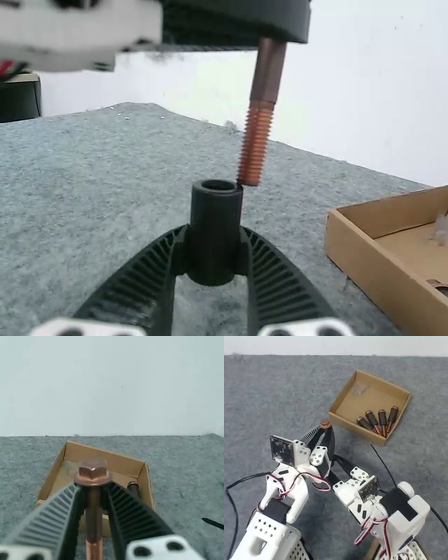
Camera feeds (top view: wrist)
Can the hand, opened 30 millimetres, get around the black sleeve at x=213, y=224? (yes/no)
yes
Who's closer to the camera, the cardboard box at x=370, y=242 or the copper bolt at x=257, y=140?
copper bolt
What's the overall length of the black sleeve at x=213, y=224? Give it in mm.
39
